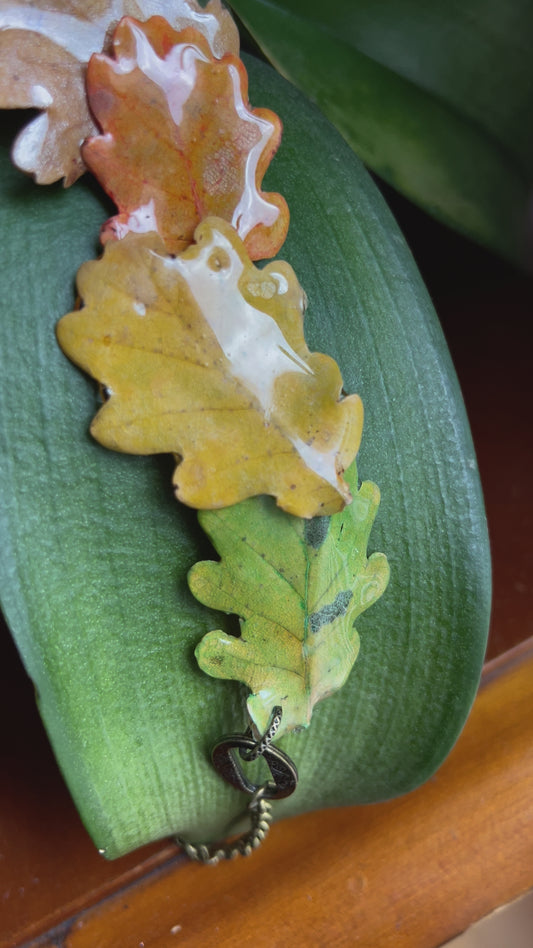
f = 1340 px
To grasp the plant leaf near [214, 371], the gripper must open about 0.029 metres.
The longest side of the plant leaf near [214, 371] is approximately 0.042 metres.
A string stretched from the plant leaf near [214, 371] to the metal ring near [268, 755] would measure 0.057 metres.
